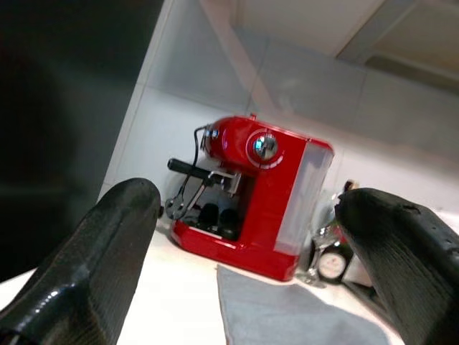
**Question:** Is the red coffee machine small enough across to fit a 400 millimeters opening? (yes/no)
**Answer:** yes

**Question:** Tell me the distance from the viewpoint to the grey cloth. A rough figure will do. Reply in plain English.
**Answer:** The distance between the lens and the grey cloth is 346 millimeters.

